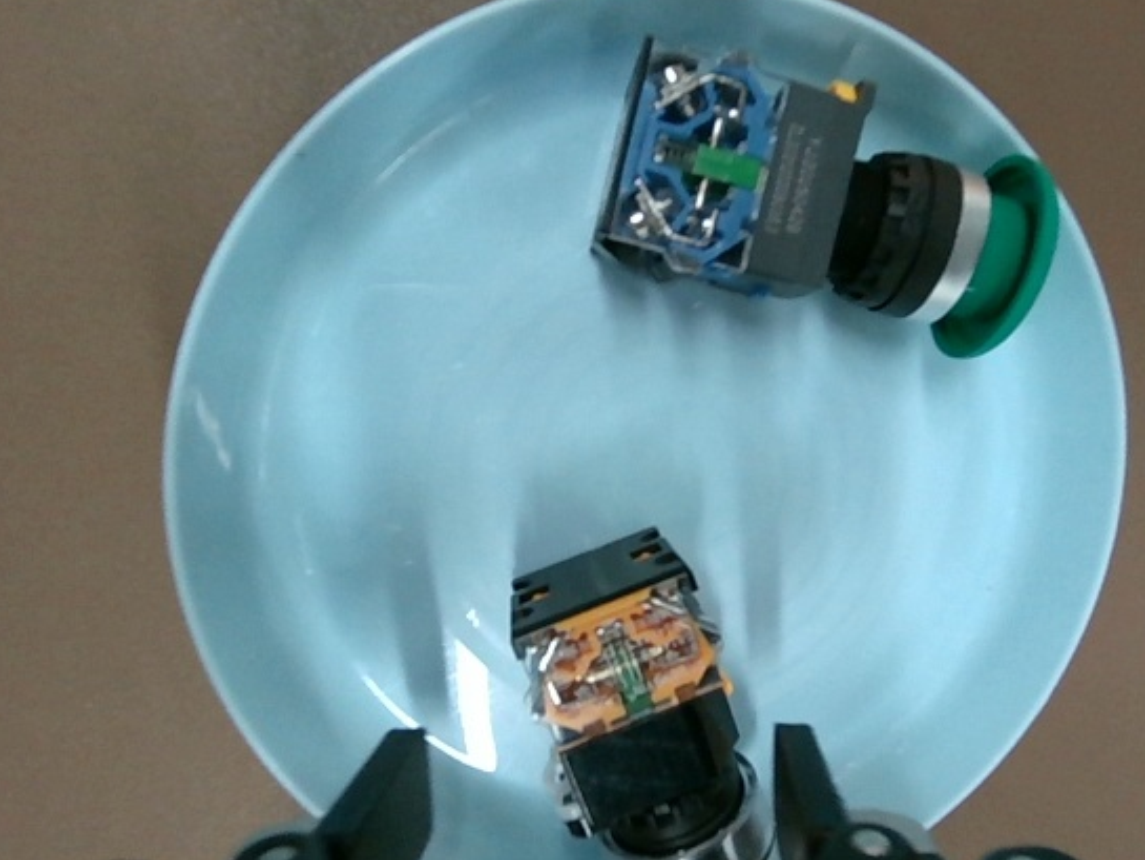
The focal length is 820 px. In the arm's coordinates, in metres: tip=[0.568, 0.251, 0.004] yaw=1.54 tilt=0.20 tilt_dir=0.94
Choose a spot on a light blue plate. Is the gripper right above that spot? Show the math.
Light blue plate: at (396, 467)
Spot straight below the gripper: (602, 760)
Error right in the picture ≈ -0.038 m
Error up in the picture ≈ 0.060 m
Picture right, in the arm's axes = (cos(yaw), sin(yaw)) = (cos(1.54), sin(1.54)) = (0.031, 1.000)
Picture up, in the arm's axes = (-sin(yaw), cos(yaw)) = (-1.000, 0.031)
Move = error right * picture right + error up * picture up = -0.038 * (0.031, 1.000) + 0.060 * (-1.000, 0.031) = (-0.061, -0.036) m
New position = tip + move = (0.568, 0.251) + (-0.061, -0.036) = (0.507, 0.215) m
Length of the move = sqrt((-0.061)^2 + (-0.036)^2) = 0.071 m
Lined up (within 0.02 m)? 0.071 >= 0.02, so no
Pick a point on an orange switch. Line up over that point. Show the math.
Orange switch: at (616, 665)
Spot straight below the gripper: (602, 760)
Error right in the picture ≈ 0.002 m
Error up in the picture ≈ 0.025 m
Picture right, in the arm's axes = (cos(yaw), sin(yaw)) = (cos(1.54), sin(1.54)) = (0.031, 1.000)
Picture up, in the arm's axes = (-sin(yaw), cos(yaw)) = (-1.000, 0.031)
Move = error right * picture right + error up * picture up = 0.002 * (0.031, 1.000) + 0.025 * (-1.000, 0.031) = (-0.025, 0.003) m
New position = tip + move = (0.568, 0.251) + (-0.025, 0.003) = (0.543, 0.254) m
Length of the move = sqrt((-0.025)^2 + 0.003^2) = 0.025 m
Lined up before moving (within 0.02 m)? 0.025 >= 0.02, so no
